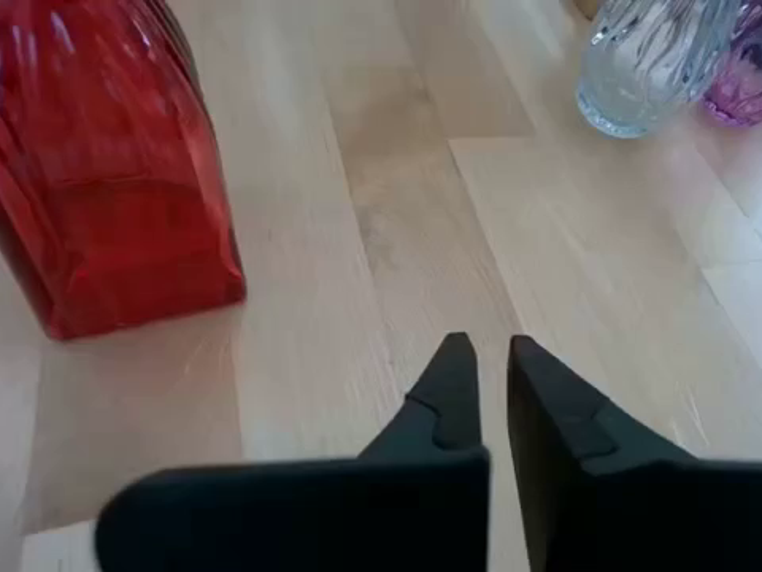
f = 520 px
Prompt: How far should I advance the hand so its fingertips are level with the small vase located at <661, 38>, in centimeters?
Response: About 14.9 cm

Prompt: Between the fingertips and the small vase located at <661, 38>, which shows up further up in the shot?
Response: The small vase located at <661, 38>

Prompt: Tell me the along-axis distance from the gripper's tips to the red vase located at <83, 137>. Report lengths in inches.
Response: About 0.5 in

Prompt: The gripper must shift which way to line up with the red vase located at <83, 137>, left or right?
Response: Left

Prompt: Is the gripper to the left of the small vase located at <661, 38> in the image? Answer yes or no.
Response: Yes

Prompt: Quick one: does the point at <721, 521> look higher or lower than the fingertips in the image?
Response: Lower

